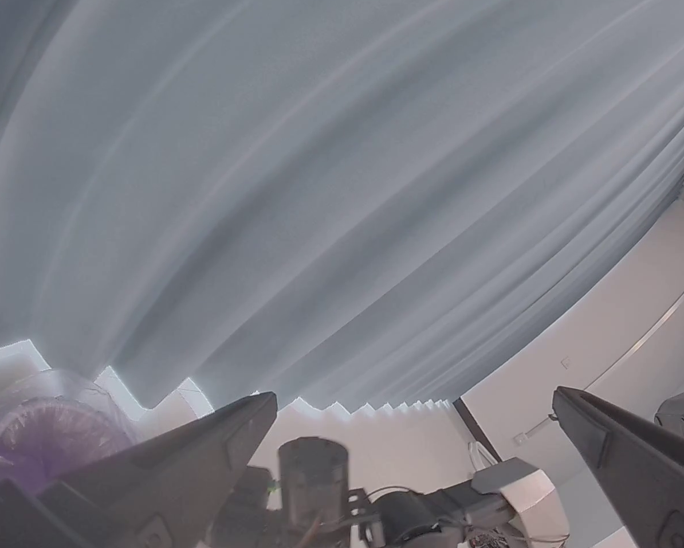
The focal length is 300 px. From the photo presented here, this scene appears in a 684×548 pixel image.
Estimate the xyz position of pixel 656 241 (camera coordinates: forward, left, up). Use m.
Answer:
(1.536, -2.503, 0.221)

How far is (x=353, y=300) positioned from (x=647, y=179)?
53.86 inches

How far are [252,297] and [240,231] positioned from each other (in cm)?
10.2

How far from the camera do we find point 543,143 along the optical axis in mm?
445

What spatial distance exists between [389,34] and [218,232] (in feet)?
1.201

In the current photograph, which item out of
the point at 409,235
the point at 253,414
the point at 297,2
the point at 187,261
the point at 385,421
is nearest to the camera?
the point at 253,414

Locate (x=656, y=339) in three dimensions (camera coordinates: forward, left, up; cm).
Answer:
(143.8, -232.7, -57.1)

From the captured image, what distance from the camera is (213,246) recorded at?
468 millimetres

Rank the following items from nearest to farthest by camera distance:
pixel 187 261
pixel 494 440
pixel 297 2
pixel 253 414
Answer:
1. pixel 253 414
2. pixel 297 2
3. pixel 187 261
4. pixel 494 440

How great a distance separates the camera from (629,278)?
64.85 inches

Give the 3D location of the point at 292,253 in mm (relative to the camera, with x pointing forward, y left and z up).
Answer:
(441, 73, 30)

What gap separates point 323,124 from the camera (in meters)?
0.376

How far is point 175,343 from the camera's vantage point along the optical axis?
1.728 ft

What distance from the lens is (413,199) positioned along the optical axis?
1.735 feet

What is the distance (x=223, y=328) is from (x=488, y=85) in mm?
551

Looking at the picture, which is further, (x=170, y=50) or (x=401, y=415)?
(x=401, y=415)

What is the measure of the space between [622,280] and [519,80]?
2413mm

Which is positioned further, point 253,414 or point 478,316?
point 478,316

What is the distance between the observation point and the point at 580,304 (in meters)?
1.883

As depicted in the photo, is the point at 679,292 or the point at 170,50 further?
the point at 679,292

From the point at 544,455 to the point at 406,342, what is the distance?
6.644 feet

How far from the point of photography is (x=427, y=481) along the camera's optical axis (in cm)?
124.9

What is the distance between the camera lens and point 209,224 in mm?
445
